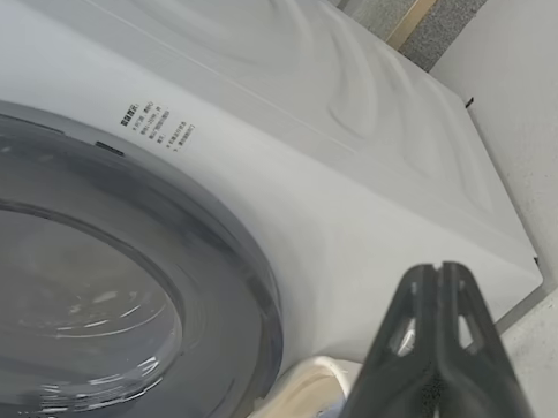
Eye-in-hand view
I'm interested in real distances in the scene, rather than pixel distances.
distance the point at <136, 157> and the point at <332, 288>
I get 0.232 meters.
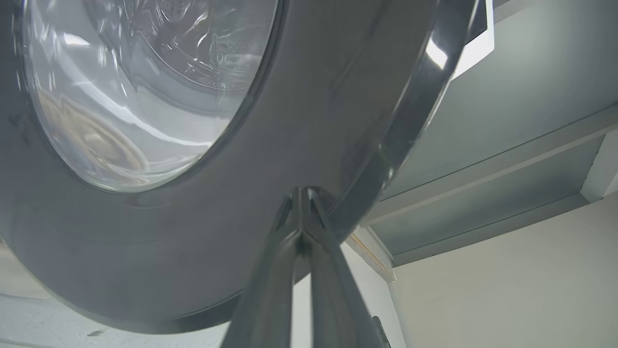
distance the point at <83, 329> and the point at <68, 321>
I get 0.032 meters.
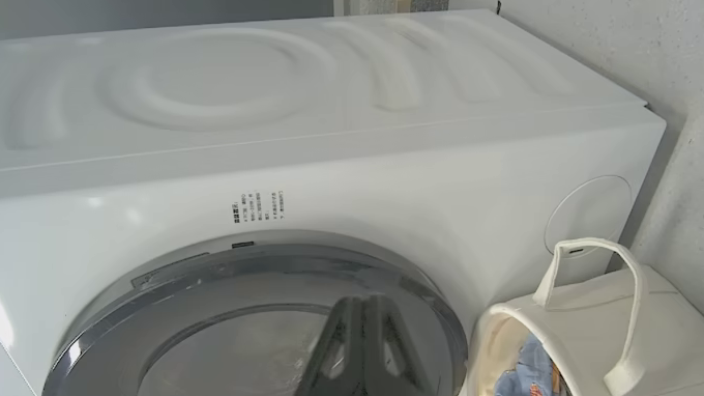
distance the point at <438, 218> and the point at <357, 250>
I get 0.076 meters.
